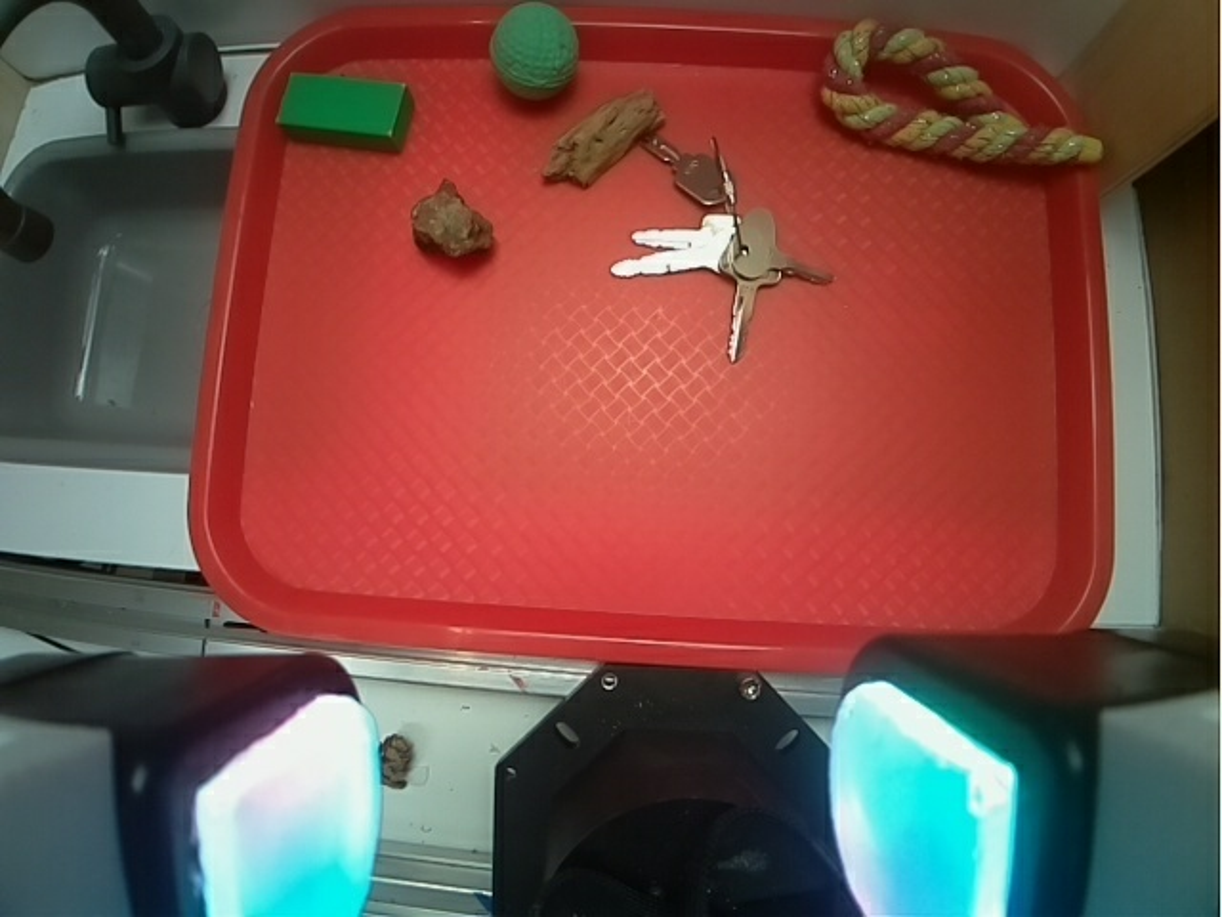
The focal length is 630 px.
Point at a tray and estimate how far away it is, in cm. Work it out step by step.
Position in the image: (631, 497)
Edges: (213, 311), (1106, 361)
Size in pixels = √((1106 − 213)² + (361 − 311)²) = 894 px
Physical size ≈ 41.0 cm
Distance from the camera = focal length × physical size / size in pixels = 630 × 41.0 / 894 = 28.9 cm
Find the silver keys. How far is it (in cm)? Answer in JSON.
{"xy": [715, 251], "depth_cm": 28.9}
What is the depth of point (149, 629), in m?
0.30
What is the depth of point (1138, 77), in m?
0.24
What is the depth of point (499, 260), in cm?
29.6
